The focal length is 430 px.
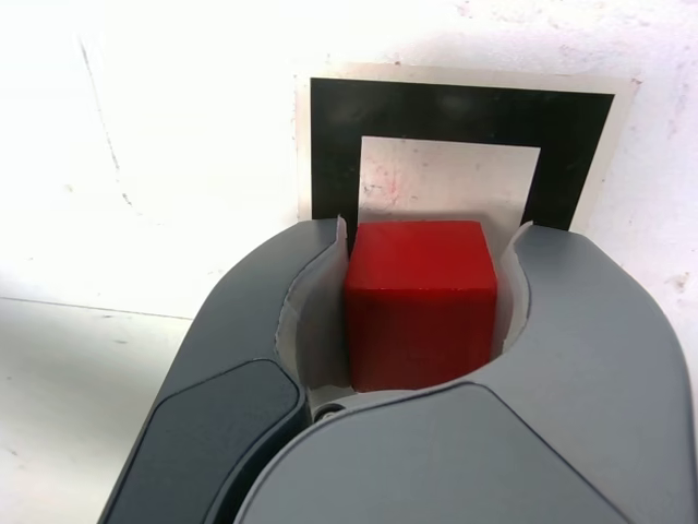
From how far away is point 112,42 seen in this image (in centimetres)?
14.2

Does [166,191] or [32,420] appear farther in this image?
[32,420]

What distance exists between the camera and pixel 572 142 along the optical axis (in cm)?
14.2

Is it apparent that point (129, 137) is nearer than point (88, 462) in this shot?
Yes

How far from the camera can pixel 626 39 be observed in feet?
0.411

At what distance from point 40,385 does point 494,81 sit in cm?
28.3

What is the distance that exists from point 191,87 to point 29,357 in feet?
0.613

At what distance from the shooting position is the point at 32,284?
0.671ft

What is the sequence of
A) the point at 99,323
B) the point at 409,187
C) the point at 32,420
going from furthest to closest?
the point at 32,420 → the point at 99,323 → the point at 409,187

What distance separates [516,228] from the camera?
0.161m

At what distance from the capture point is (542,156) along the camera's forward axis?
14.6 centimetres

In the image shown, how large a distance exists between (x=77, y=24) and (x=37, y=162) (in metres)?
0.060

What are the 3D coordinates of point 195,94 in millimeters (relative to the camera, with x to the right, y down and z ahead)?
(-53, -59, 148)

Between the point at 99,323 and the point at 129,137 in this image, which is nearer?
the point at 129,137

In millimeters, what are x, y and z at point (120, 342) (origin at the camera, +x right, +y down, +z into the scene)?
(-116, 41, 219)

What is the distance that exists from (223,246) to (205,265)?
0.046ft

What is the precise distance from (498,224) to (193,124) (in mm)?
119

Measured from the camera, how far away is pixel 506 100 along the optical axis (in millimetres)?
138

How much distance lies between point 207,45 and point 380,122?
0.062m

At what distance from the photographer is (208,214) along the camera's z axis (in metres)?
0.173

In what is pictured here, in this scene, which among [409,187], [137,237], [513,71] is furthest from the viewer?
[137,237]

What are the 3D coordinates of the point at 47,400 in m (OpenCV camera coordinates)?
(-0.179, 0.082, 0.252)

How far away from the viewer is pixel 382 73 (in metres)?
0.138
